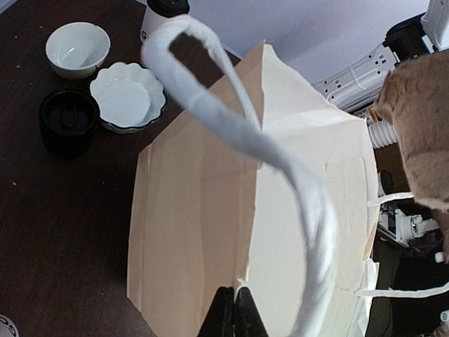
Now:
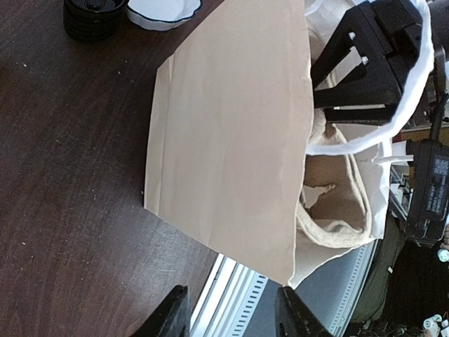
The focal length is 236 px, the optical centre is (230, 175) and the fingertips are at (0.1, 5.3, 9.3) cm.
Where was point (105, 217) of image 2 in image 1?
[118, 315]
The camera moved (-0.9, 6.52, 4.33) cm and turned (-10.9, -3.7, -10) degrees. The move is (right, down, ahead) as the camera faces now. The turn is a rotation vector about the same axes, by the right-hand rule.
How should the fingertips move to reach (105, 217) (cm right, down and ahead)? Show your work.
Match in image 1: (118, 315)
Lens distortion: too large to triangulate
Depth by eye: about 29.3 cm
Right of the camera: about -17.4 cm
Down from the camera: about 5.9 cm
Offset = (right, down, depth) - fingertips = (-17.4, 5.9, 29.3) - (0.1, 5.3, 9.3) = (-17.5, 0.6, 20.0) cm
Between the fingers? no
